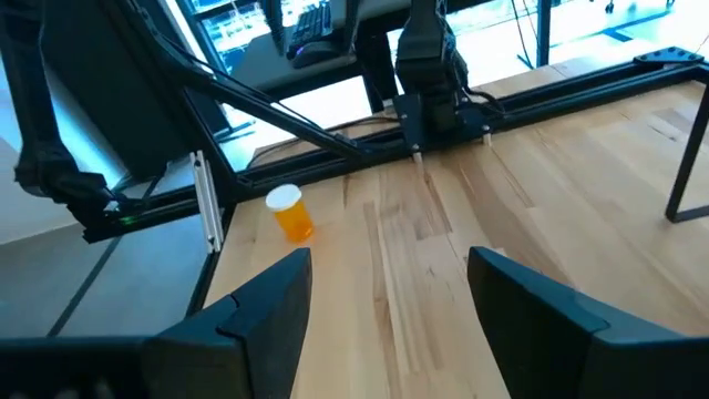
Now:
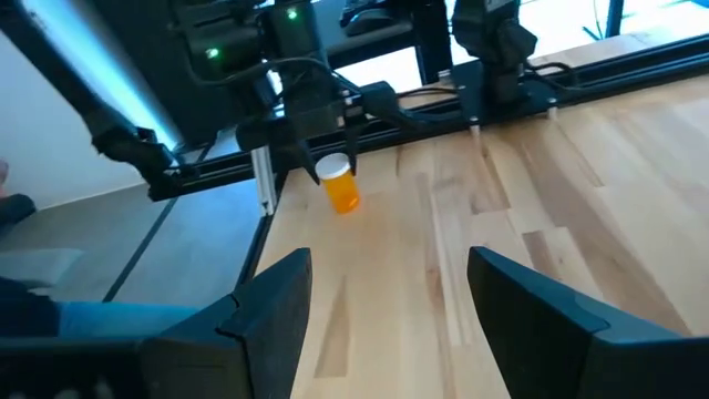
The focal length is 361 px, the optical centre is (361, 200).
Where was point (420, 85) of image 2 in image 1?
[368, 114]
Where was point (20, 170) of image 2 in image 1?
out of view
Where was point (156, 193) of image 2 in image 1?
[92, 234]
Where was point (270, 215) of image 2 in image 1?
[217, 251]
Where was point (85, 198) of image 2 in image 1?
[13, 241]
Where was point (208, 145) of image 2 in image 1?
[157, 178]
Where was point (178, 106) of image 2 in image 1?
[122, 138]
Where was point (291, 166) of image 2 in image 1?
[239, 200]
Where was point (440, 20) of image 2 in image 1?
[383, 51]
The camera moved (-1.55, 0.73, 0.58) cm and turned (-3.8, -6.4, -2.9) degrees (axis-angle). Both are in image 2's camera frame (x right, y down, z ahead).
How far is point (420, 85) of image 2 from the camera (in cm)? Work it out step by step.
In image 1: (368, 114)
Lens distortion: small
With the camera's turn undone = (368, 114) rotated by (3.8, 6.4, 2.9) degrees = (414, 89)
Disparity in x = 414 − 420 = -6 px, too small to triangulate
Estimated depth ≈ 68.0 cm
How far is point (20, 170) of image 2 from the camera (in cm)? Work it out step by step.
In image 1: out of view, so can't triangulate
Estimated depth ≈ 248.4 cm
